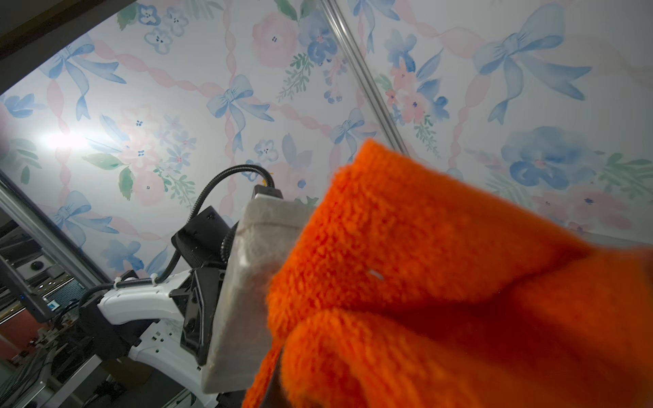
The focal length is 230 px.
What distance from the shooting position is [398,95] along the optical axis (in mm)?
707

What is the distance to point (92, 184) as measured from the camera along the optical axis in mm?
636

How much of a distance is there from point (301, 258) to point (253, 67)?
29.95 inches

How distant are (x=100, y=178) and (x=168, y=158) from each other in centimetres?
18.5

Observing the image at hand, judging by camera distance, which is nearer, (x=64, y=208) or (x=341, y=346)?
(x=341, y=346)

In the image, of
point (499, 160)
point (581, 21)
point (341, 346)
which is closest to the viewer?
point (341, 346)

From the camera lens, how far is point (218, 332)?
0.431 feet

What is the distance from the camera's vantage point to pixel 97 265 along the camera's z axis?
675 mm

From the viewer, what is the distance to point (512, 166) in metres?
0.525

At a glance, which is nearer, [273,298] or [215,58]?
[273,298]

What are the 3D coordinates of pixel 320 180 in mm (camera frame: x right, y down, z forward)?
(29, -78, 793)

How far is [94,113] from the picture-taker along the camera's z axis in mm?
608

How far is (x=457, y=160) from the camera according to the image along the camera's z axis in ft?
2.140

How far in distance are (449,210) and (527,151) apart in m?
0.607

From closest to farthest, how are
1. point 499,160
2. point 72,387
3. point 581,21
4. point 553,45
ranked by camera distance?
point 581,21, point 553,45, point 499,160, point 72,387

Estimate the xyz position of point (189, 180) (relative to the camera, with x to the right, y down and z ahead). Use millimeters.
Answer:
(-368, -67, 686)

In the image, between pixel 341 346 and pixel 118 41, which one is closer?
pixel 341 346

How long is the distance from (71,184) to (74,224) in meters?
0.109

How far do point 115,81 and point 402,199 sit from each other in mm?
830

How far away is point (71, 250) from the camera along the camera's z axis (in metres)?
0.644

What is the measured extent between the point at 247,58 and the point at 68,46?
431mm

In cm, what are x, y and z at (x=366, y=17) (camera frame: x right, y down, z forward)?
(15.3, -49.2, 64.5)

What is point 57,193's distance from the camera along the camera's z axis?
24.64 inches
